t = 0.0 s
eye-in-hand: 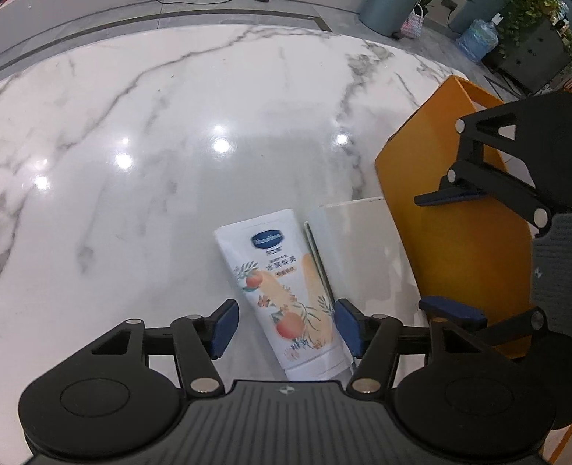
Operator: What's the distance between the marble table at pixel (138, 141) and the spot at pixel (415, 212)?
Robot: ~22.1 centimetres.
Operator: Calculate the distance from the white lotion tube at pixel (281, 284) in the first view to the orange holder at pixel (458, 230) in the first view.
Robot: ~11.7 centimetres.
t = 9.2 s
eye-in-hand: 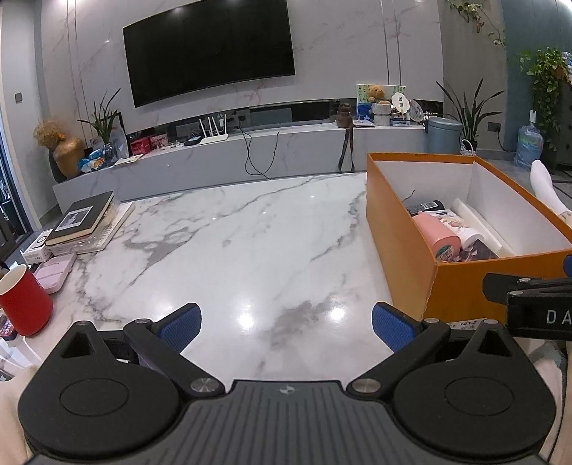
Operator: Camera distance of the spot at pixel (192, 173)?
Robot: ~182.3 centimetres.
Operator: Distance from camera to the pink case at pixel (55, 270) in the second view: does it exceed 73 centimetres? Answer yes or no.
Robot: No.
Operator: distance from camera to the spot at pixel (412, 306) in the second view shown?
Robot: ~22.4 centimetres.
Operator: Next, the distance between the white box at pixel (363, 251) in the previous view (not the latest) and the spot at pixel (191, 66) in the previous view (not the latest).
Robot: ~23.6 centimetres.
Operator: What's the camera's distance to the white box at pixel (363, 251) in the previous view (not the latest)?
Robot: ~16.9 centimetres.
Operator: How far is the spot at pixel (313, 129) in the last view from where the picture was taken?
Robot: ~173.4 centimetres.
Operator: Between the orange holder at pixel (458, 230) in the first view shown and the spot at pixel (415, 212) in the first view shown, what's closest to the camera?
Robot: The orange holder at pixel (458, 230) in the first view shown.
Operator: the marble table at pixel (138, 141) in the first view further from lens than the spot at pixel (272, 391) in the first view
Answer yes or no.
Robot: Yes.
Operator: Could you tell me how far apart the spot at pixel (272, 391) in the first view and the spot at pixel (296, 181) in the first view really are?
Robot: ~17.2 centimetres.
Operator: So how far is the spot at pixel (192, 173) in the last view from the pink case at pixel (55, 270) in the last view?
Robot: ~151.6 centimetres.
